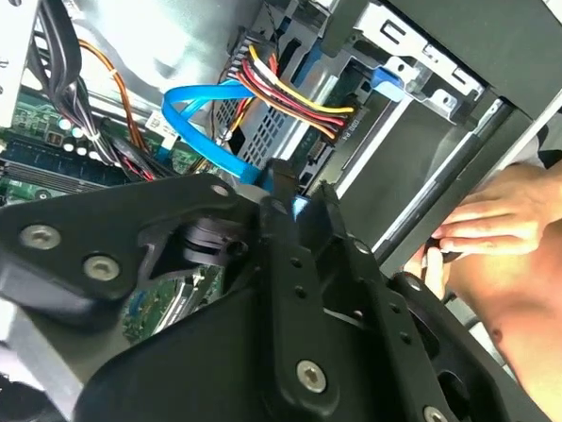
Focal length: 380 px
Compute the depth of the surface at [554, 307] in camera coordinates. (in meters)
about 0.682 m
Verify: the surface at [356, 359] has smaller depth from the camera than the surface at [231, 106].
yes
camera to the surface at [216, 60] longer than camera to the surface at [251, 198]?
yes
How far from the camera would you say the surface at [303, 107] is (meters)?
about 0.172 m
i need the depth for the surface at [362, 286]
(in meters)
about 0.099 m
